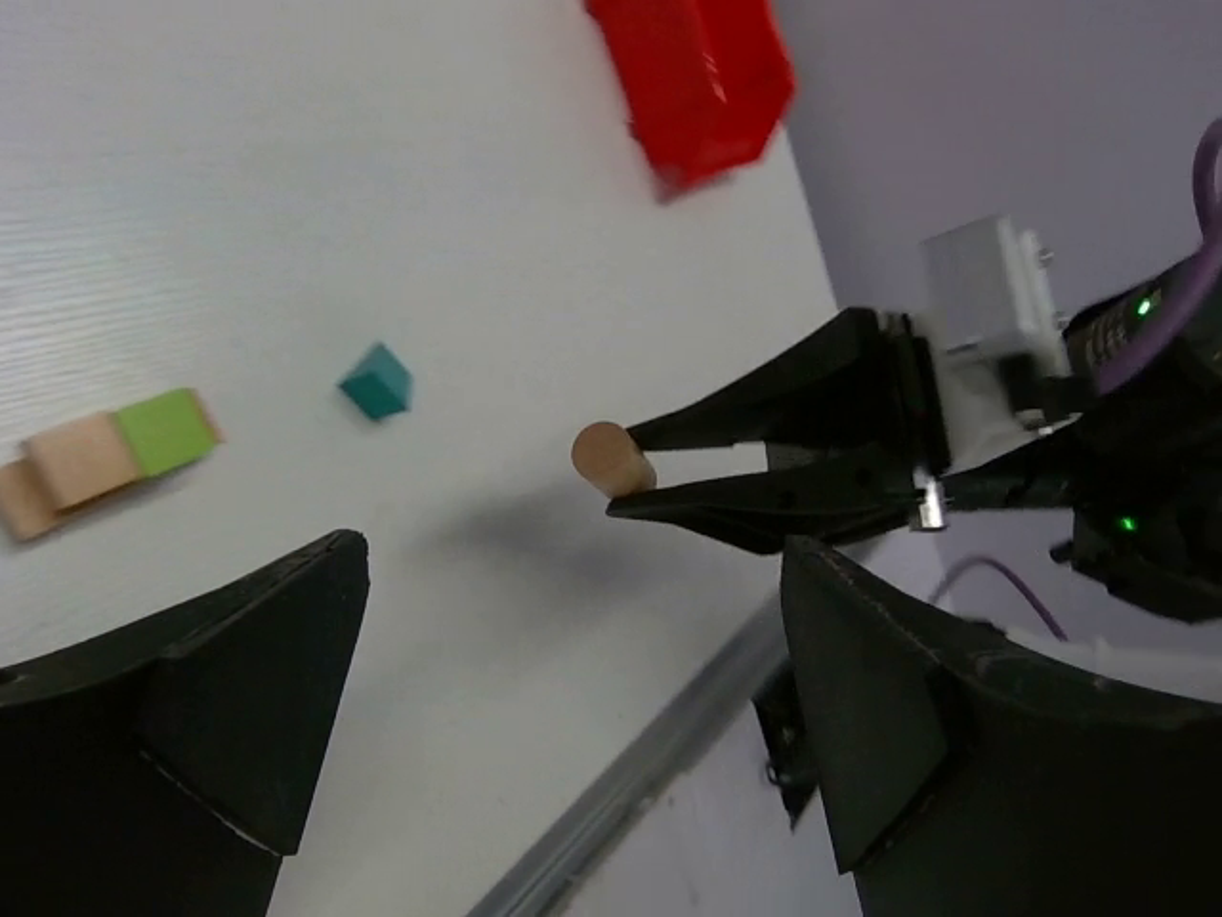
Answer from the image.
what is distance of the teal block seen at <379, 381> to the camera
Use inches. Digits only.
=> 13.8
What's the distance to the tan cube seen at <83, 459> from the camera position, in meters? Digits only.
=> 0.243
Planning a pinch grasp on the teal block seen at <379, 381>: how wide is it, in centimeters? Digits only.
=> 3.1
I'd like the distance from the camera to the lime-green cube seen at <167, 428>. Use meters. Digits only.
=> 0.262
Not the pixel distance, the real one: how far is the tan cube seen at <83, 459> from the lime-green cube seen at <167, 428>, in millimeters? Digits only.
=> 28
